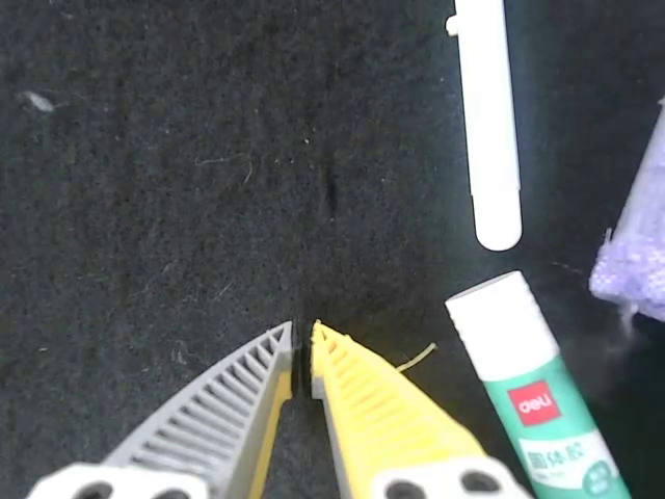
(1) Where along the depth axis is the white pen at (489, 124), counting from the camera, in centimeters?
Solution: approximately 13.4 cm
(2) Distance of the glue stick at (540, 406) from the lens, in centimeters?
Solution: approximately 11.5 cm
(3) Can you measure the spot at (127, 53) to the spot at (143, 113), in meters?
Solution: approximately 0.024 m
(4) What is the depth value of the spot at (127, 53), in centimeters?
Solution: approximately 16.7 cm
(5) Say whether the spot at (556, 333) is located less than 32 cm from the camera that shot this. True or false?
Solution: true
